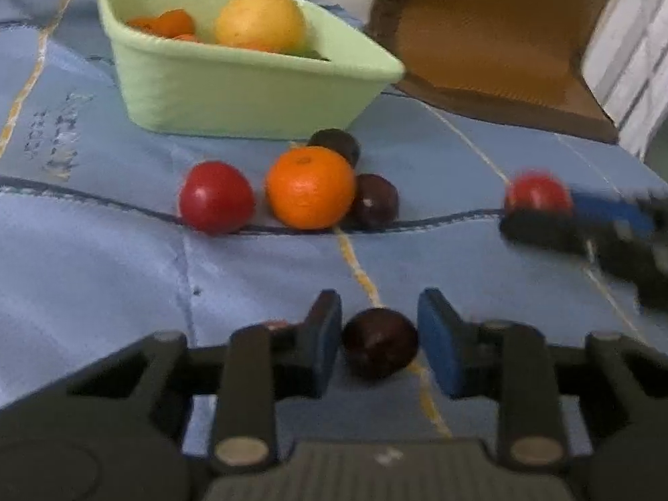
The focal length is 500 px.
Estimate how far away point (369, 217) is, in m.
0.226
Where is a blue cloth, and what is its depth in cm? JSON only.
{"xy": [88, 265], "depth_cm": 14.8}
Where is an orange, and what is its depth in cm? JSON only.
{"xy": [310, 186], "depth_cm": 20.2}
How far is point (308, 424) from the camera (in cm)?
13.9
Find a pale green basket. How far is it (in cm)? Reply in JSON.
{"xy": [177, 87], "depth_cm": 21.1}
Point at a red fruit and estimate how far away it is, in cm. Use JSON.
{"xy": [217, 201], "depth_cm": 18.0}
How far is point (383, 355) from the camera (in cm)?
15.0
